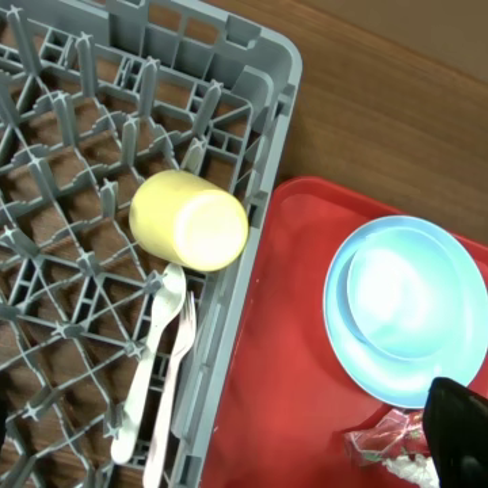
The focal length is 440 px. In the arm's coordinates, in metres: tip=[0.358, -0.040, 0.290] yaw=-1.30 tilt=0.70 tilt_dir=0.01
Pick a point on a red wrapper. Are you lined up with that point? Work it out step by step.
Red wrapper: pixel (391, 441)
Where the gripper would land, going straight down: (140, 355)
Error right in the image ≈ 0.239 m
Error up in the image ≈ -0.080 m
Image right, in the arm's axes = (cos(yaw), sin(yaw)) = (cos(-1.30), sin(-1.30)) = (0.267, -0.964)
Image up, in the arm's axes = (-sin(yaw), cos(yaw)) = (0.964, 0.267)
Move = error right × image right + error up × image up = 0.239 × (0.267, -0.964) + (-0.080) × (0.964, 0.267) = (-0.013, -0.252) m
Goal = tip + move = (0.358, -0.040) + (-0.013, -0.252) = (0.345, -0.292) m
Length of the move = √((-0.013)² + (-0.252)²) = 0.252 m
Lined up (within 0.02 m)? 0.252 ≥ 0.02, so no
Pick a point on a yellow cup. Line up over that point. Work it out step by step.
Yellow cup: pixel (189, 217)
Where the gripper would land, going straight down: (140, 355)
Error right in the image ≈ 0.022 m
Error up in the image ≈ 0.091 m
Image right, in the arm's axes = (cos(yaw), sin(yaw)) = (cos(-1.30), sin(-1.30)) = (0.267, -0.964)
Image up, in the arm's axes = (-sin(yaw), cos(yaw)) = (0.964, 0.267)
Move = error right × image right + error up × image up = 0.022 × (0.267, -0.964) + 0.091 × (0.964, 0.267) = (0.094, 0.003) m
Goal = tip + move = (0.358, -0.040) + (0.094, 0.003) = (0.452, -0.037) m
Length of the move = √(0.094² + 0.003²) = 0.094 m
Lined up already (within 0.02 m)? 0.094 ≥ 0.02, so no
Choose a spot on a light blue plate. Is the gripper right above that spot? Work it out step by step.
Light blue plate: pixel (393, 378)
Where the gripper would land, going straight down: (140, 355)
Error right in the image ≈ 0.237 m
Error up in the image ≈ -0.021 m
Image right, in the arm's axes = (cos(yaw), sin(yaw)) = (cos(-1.30), sin(-1.30)) = (0.267, -0.964)
Image up, in the arm's axes = (-sin(yaw), cos(yaw)) = (0.964, 0.267)
Move = error right × image right + error up × image up = 0.237 × (0.267, -0.964) + (-0.021) × (0.964, 0.267) = (0.043, -0.234) m
Goal = tip + move = (0.358, -0.040) + (0.043, -0.234) = (0.401, -0.274) m
Length of the move = √(0.043² + (-0.234)²) = 0.238 m
Lined up (within 0.02 m)? 0.238 ≥ 0.02, so no
